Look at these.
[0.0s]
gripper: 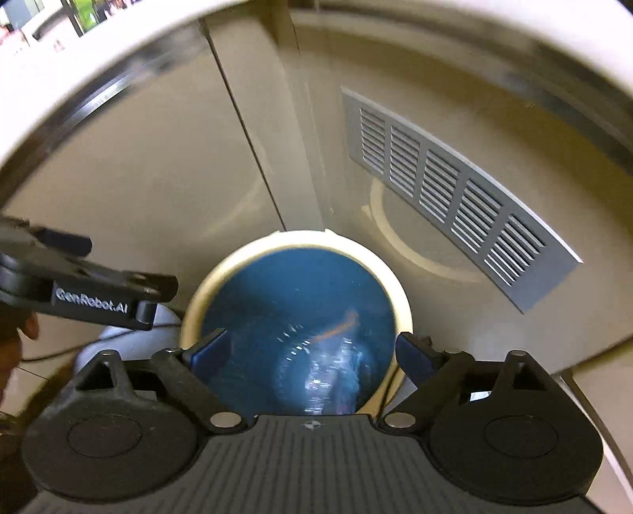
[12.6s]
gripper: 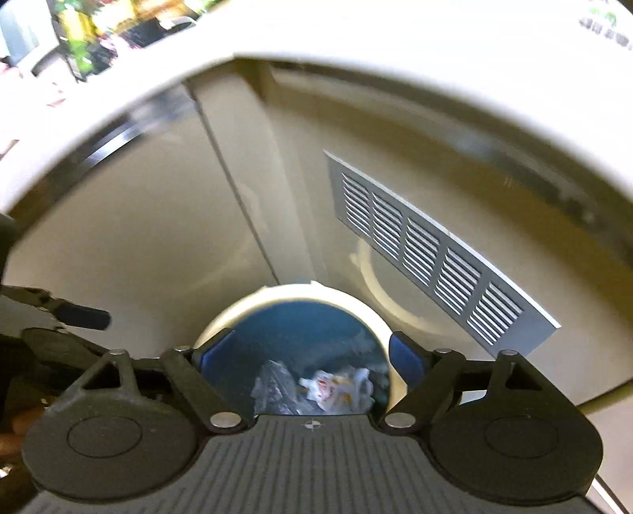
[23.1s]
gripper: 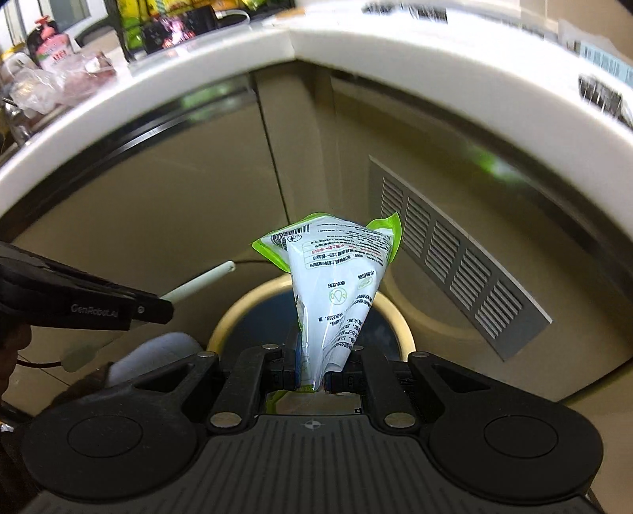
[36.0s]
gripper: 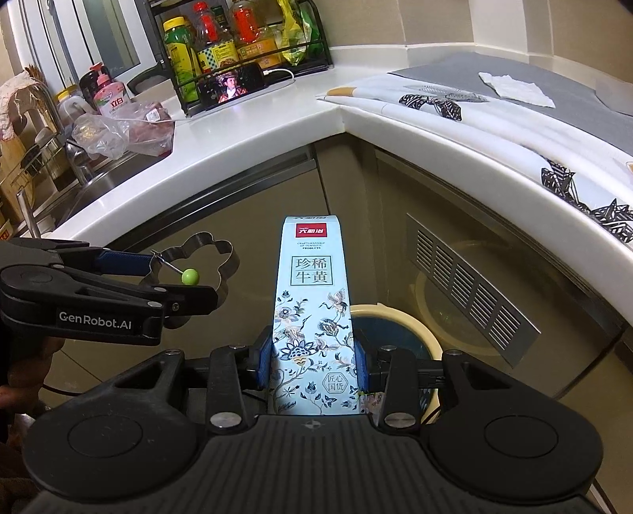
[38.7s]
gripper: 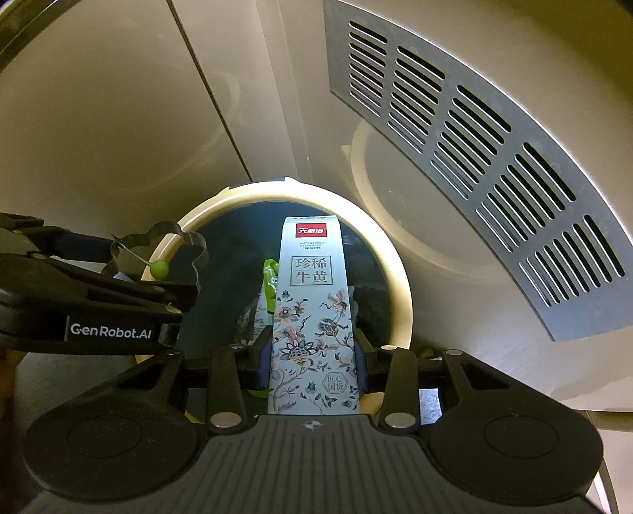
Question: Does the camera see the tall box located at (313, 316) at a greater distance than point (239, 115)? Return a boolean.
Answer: false

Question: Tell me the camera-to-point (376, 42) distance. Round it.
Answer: Roughly 12 centimetres from the viewpoint.

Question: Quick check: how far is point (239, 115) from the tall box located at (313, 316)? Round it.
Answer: roughly 26 centimetres

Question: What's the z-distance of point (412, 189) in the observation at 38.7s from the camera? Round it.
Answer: It's 20 centimetres away.

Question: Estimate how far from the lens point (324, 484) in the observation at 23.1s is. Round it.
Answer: I'd estimate 4 centimetres.

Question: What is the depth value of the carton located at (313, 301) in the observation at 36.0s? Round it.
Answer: The carton located at (313, 301) in the observation at 36.0s sits about 14 centimetres away.

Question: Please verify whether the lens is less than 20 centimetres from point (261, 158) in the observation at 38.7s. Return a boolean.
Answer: false

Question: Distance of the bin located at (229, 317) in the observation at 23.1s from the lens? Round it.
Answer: I'd say 42 centimetres.

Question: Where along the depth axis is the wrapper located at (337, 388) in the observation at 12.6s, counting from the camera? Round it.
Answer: Roughly 51 centimetres.

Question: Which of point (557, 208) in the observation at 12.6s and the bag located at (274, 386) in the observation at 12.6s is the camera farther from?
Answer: Farther: the bag located at (274, 386) in the observation at 12.6s

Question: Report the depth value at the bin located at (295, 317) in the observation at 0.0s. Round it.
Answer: I'd say 54 centimetres.

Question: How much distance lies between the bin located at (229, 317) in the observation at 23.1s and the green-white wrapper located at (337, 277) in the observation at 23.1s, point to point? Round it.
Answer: Straight line: 33 centimetres.

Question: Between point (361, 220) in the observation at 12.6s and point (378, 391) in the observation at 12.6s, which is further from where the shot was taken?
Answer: It would be point (378, 391) in the observation at 12.6s.

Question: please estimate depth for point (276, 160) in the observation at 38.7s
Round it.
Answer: Looks like 39 centimetres.

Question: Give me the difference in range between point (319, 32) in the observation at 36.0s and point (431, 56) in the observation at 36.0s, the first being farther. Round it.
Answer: Point (319, 32) in the observation at 36.0s is farther by 14 centimetres.

